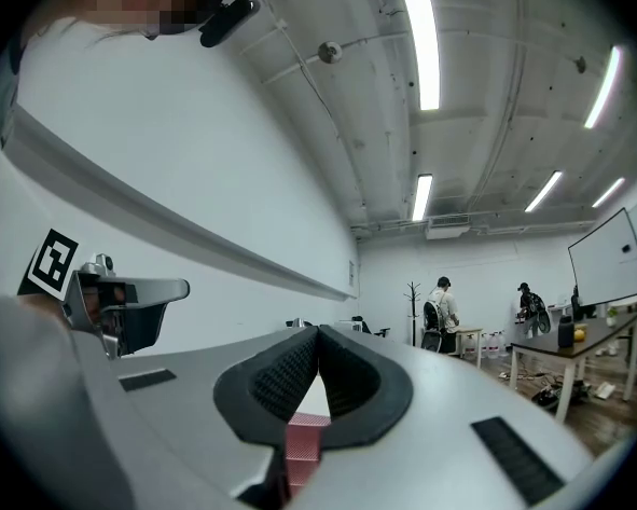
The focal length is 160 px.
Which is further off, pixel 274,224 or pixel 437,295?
pixel 437,295
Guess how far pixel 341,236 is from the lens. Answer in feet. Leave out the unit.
10.5
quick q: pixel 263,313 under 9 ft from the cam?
yes
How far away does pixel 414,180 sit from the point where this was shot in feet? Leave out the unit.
8.8
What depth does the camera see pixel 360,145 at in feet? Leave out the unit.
6.8
